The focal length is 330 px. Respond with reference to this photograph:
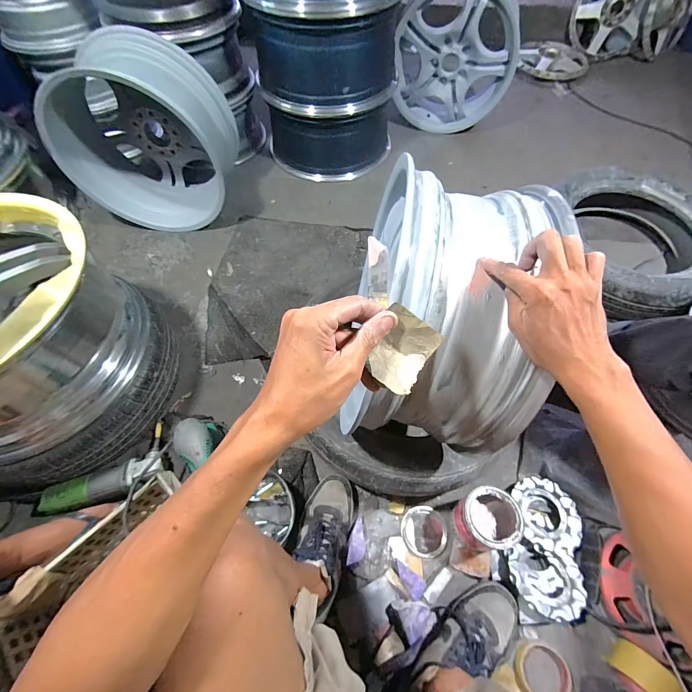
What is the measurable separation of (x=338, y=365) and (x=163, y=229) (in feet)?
3.840

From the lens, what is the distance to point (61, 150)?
92.7cm

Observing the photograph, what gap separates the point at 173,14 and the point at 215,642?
147.6 centimetres

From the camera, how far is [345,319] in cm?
25.5

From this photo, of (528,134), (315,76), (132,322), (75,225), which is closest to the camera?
(75,225)

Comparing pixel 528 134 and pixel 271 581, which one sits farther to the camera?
pixel 528 134

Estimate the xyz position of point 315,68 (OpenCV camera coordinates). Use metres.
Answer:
(-0.096, -0.888, 1.049)

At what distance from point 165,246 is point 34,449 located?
0.695 m

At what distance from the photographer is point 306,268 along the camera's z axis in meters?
1.033

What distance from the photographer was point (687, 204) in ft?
3.040

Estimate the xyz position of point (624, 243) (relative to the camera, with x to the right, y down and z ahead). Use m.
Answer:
(0.904, -0.332, 1.066)

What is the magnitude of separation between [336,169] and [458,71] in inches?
21.69

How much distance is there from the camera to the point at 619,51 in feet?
4.889

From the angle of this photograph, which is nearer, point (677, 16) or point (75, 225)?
point (75, 225)

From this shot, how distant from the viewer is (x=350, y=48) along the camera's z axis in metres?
1.004

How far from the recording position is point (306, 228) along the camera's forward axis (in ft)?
3.727

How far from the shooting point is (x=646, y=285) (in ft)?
2.684

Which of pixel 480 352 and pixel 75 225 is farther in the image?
pixel 75 225

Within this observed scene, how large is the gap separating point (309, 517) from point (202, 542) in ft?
1.637

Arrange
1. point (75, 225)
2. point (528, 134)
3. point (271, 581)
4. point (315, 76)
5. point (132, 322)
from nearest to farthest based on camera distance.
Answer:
point (271, 581), point (75, 225), point (132, 322), point (315, 76), point (528, 134)

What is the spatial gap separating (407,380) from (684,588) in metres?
0.255

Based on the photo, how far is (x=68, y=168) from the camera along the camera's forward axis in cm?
97.3

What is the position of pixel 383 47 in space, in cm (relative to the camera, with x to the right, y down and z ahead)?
(11.7, -92.5, 101.8)
